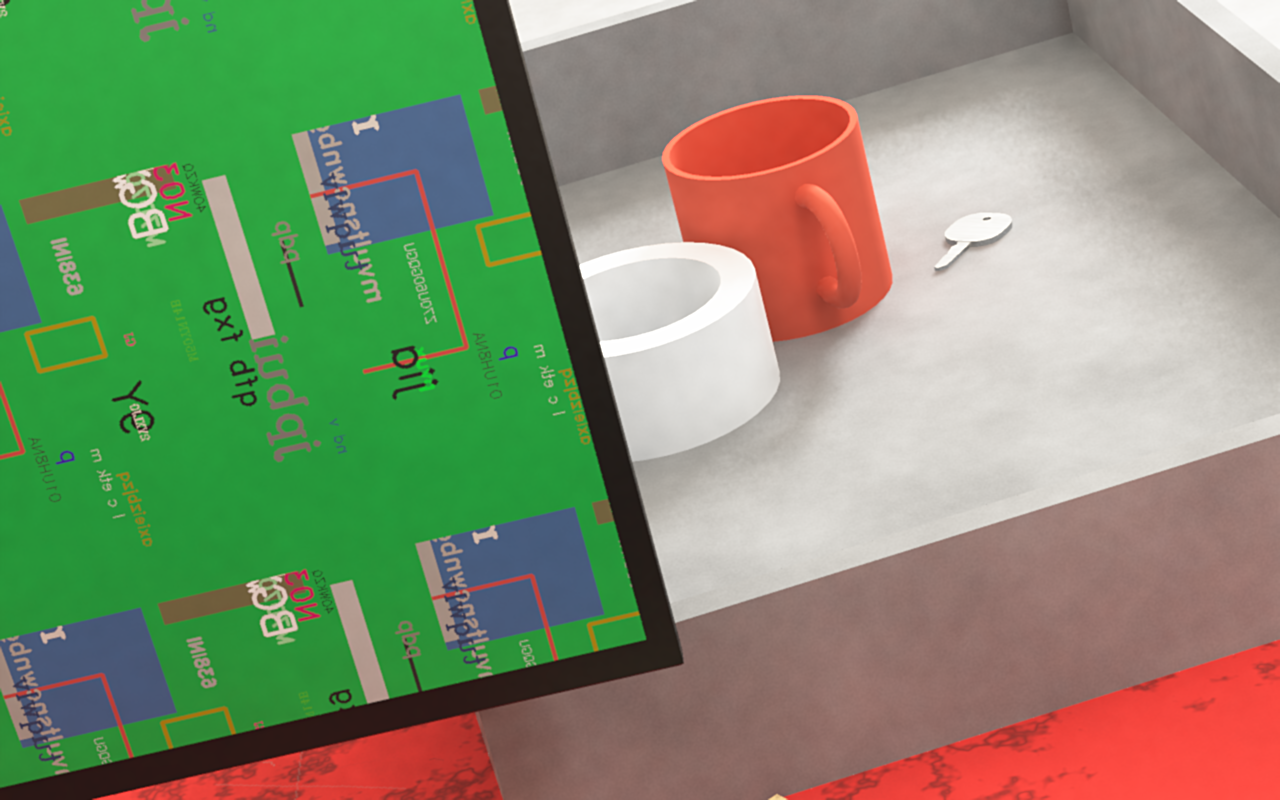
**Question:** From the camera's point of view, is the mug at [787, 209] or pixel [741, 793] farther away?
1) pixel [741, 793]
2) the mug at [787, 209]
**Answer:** 2

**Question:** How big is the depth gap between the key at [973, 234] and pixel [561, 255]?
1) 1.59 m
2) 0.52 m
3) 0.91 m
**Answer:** 2

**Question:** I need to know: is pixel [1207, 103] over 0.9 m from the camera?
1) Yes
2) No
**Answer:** 1

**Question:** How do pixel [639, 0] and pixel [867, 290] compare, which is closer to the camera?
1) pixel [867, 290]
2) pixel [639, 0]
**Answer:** 1

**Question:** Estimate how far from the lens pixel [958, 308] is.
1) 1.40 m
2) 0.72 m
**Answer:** 1

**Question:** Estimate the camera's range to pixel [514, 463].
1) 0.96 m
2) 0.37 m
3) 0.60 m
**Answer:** 1

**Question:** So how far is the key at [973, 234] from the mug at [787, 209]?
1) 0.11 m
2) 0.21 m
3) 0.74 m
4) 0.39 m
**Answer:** 1

